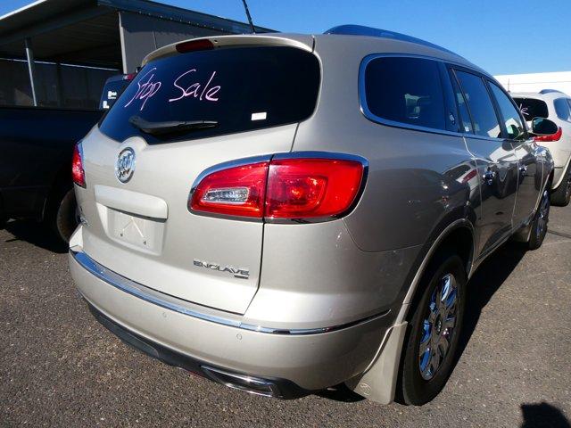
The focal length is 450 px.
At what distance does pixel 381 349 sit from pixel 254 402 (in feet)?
2.61

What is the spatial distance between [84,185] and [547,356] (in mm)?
2886

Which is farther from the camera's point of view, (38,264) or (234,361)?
(38,264)

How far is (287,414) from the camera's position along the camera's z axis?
223 cm

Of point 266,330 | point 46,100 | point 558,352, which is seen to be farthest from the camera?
point 46,100

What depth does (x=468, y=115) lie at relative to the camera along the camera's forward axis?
2787 millimetres

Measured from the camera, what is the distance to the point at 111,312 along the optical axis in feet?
6.66

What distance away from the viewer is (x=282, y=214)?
1574 millimetres

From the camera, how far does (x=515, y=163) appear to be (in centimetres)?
330

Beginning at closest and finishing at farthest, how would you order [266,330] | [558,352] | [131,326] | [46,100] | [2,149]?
[266,330], [131,326], [558,352], [2,149], [46,100]

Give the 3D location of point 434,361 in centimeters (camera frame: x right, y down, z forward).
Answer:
(77, 77, 236)

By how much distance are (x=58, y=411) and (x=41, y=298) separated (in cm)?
146

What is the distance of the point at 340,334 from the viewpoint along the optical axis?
5.41 ft

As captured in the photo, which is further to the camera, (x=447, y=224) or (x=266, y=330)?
(x=447, y=224)

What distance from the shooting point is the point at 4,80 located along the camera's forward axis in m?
22.8

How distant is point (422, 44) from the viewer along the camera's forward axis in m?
2.65

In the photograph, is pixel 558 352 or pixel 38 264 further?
pixel 38 264

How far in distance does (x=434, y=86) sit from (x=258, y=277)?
5.04ft

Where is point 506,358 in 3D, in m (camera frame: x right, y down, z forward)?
(1.35, 0.89, 2.78)

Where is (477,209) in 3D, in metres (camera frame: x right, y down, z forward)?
(1.08, -0.02, 2.54)

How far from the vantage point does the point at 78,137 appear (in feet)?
13.9

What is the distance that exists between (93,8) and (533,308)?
13098 millimetres

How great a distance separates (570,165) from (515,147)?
4.50 m
